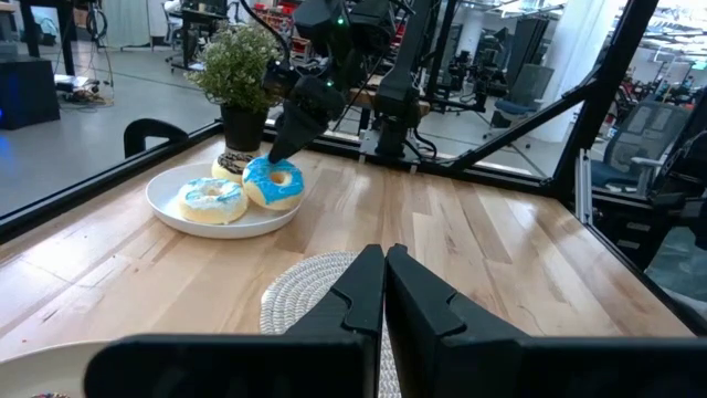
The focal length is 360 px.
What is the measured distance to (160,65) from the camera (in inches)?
168.54

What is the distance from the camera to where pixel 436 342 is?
59mm

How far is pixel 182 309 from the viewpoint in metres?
0.29

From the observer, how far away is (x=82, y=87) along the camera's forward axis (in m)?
3.13

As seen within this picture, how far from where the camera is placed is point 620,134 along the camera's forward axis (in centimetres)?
265.3

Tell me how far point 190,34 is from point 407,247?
15.187 feet

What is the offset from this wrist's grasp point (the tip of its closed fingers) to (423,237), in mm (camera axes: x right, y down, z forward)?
(82, 28, 380)

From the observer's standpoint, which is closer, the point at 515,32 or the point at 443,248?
the point at 443,248

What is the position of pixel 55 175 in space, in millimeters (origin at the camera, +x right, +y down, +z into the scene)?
(-1692, -155, 1990)

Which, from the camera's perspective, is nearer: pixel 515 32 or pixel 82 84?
pixel 82 84

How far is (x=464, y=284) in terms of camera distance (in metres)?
0.41

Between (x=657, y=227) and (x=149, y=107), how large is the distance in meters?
3.47

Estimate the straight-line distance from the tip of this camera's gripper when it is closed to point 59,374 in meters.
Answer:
0.24

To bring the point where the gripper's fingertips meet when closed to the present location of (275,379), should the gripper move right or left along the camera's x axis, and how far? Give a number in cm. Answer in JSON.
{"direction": "left", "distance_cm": 1.8}

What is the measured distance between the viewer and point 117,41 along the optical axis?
4029mm

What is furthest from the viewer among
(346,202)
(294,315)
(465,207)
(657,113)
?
(657,113)

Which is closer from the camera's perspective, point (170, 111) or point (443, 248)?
point (443, 248)

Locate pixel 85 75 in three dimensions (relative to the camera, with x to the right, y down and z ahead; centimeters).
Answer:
(-258.1, -120.9, 337.0)

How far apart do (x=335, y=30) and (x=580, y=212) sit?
54.8 centimetres

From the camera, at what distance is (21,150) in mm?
2182

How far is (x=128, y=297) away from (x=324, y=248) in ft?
0.65

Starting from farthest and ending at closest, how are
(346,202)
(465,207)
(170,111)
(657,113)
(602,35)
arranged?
(602,35) → (170,111) → (657,113) → (465,207) → (346,202)

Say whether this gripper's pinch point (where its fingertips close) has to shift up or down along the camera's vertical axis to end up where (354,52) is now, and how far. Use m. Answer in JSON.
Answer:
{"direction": "up", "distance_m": 0.233}

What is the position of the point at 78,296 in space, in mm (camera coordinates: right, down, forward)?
(-223, 76, 284)

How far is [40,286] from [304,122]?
0.30 m

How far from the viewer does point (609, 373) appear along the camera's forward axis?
36mm

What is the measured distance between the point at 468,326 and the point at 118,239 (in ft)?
1.31
